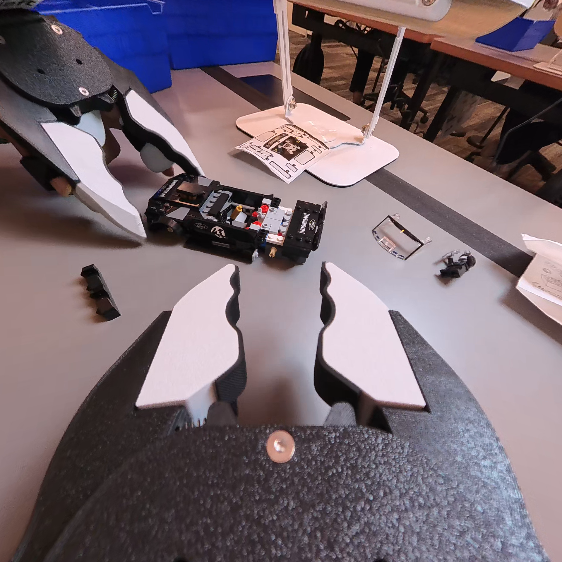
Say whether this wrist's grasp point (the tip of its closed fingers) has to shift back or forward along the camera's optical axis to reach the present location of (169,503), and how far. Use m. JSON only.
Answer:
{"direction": "back", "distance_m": 0.102}

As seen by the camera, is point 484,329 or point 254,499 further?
point 484,329

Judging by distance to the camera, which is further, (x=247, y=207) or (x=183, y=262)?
(x=247, y=207)

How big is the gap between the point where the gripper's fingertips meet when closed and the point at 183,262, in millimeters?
107

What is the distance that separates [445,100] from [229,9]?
1.58m

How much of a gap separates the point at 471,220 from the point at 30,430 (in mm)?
433

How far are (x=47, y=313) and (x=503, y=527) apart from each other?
0.805 ft

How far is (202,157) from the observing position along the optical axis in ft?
1.02

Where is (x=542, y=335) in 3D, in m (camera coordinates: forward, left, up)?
(0.201, -0.223, -0.047)

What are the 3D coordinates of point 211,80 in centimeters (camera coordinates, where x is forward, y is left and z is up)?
(47.4, 14.0, 40.3)

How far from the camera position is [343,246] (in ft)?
0.79

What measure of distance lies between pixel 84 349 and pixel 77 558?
0.16 m

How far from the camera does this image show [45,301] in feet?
0.57

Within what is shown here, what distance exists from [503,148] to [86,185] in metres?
2.33

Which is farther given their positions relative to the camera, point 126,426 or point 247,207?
point 247,207

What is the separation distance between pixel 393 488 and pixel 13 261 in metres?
0.29

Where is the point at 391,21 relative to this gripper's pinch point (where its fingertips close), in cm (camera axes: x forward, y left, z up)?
(7.3, -10.2, 23.2)

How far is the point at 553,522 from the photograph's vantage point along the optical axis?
13.0 centimetres

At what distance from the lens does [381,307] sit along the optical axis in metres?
0.09

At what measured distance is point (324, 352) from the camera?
0.246ft

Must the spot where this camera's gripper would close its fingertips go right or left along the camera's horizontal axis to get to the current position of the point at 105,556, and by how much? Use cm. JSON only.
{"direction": "left", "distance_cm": 2.7}

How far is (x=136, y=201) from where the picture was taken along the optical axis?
249 mm

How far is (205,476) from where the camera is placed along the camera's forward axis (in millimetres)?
45

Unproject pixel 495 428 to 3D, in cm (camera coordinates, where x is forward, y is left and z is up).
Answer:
(15.5, -14.1, -9.7)

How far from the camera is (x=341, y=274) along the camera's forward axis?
0.12 meters

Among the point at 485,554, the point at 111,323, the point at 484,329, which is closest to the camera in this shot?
the point at 485,554

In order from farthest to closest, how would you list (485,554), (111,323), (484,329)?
(484,329) > (111,323) > (485,554)
